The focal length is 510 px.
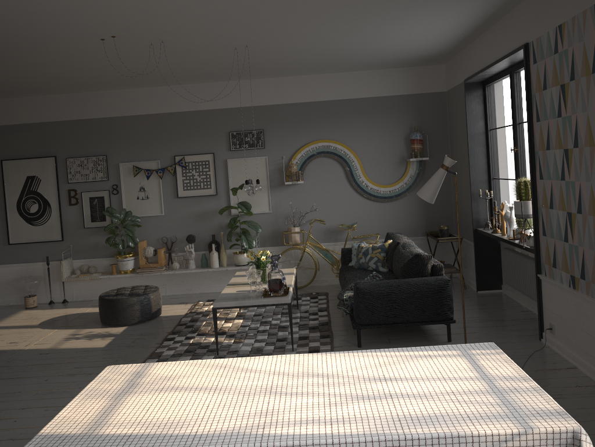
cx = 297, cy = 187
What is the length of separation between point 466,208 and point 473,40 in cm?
210

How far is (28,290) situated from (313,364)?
617 centimetres

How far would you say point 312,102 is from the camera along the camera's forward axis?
24.0 ft

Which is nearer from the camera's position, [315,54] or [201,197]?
[315,54]

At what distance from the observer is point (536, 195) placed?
4.52 m

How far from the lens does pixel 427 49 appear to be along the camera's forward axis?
6195mm

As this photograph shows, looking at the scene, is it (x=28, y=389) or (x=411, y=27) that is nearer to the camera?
(x=28, y=389)

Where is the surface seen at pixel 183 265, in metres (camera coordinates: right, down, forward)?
(-1.62, 1.10, 7.35)

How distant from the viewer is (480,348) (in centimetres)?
237

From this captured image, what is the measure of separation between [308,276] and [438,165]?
8.00 ft

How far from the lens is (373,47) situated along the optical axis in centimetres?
587

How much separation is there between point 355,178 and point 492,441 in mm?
5727

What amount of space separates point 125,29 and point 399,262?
11.2 ft

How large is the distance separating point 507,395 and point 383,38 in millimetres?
4305

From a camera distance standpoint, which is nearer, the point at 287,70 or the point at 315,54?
the point at 315,54

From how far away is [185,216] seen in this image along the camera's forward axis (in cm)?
742

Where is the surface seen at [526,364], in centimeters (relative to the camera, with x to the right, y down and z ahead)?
(181, 140, 407)

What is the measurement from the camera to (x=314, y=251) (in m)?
7.38

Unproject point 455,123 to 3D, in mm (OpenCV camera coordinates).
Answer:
(2124, -877, 6922)

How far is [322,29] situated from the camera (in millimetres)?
4972

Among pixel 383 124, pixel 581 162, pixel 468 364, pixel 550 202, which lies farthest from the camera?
pixel 383 124

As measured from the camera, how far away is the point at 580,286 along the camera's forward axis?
12.7ft

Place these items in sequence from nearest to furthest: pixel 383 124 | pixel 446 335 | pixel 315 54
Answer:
pixel 446 335 < pixel 315 54 < pixel 383 124
